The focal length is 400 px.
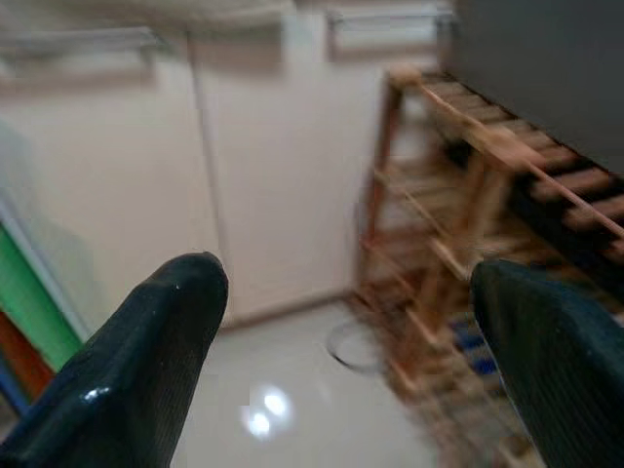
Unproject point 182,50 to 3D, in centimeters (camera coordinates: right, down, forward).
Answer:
(-16.6, -23.1, 49.3)

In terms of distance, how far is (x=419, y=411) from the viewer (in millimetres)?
829

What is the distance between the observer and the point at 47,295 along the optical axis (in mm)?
644

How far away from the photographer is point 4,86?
1.487 ft

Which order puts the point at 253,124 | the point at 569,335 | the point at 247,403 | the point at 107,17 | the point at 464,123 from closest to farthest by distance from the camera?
the point at 569,335 < the point at 107,17 < the point at 464,123 < the point at 253,124 < the point at 247,403

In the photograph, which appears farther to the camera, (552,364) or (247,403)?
(247,403)

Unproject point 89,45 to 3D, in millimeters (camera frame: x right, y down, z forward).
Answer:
(-258, -215, 447)

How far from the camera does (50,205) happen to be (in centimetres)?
56.1

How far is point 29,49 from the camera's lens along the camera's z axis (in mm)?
429

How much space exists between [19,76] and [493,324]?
1.847 feet

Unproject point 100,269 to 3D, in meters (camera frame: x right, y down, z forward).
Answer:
(-0.361, 0.062, 0.662)

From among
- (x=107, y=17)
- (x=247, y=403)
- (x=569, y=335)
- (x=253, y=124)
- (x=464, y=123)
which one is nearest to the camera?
(x=569, y=335)

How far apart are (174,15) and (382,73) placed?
0.31 meters

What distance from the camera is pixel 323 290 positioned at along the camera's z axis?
91.2 centimetres

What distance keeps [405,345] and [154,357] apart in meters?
0.80

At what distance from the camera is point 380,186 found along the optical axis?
29.02 inches

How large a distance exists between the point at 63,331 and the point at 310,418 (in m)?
0.50

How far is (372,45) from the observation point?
56.9 centimetres

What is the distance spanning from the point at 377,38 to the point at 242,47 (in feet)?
0.64

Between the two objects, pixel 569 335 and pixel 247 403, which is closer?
pixel 569 335

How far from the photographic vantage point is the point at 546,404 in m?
0.07

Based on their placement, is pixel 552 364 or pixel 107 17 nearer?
pixel 552 364

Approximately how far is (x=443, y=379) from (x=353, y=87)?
0.62 metres
